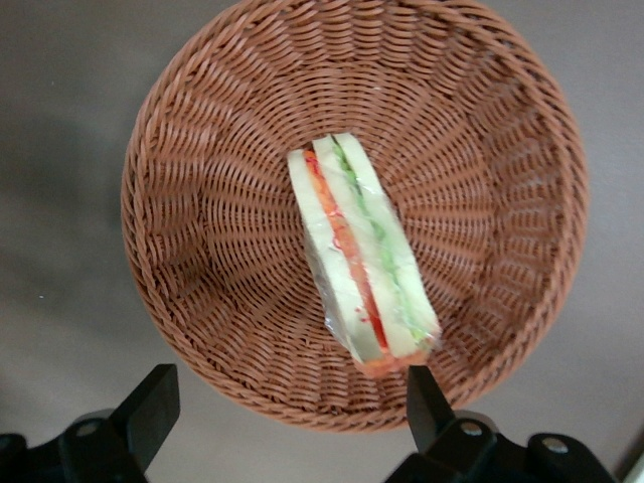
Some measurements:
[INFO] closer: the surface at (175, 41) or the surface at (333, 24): surface at (333, 24)
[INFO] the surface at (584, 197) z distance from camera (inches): 9.2
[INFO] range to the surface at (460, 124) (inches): 10.6
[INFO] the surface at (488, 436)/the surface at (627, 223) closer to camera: surface at (488, 436)
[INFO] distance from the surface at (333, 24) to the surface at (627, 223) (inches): 10.2
